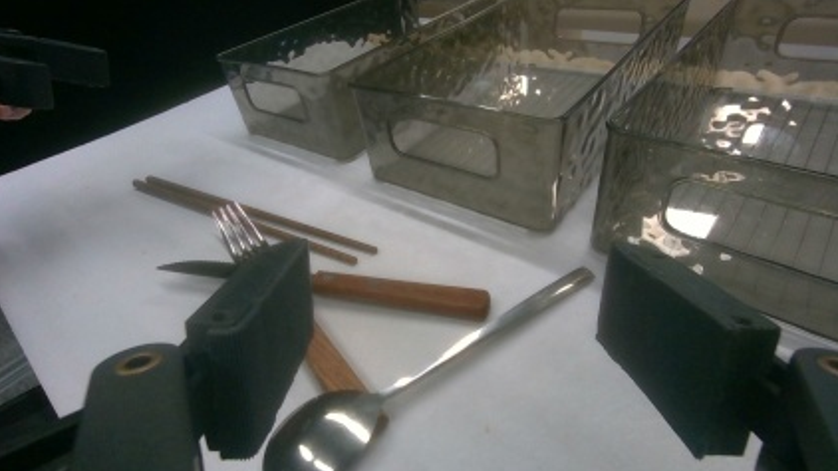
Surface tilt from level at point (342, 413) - 9°
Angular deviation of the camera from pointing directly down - 50°
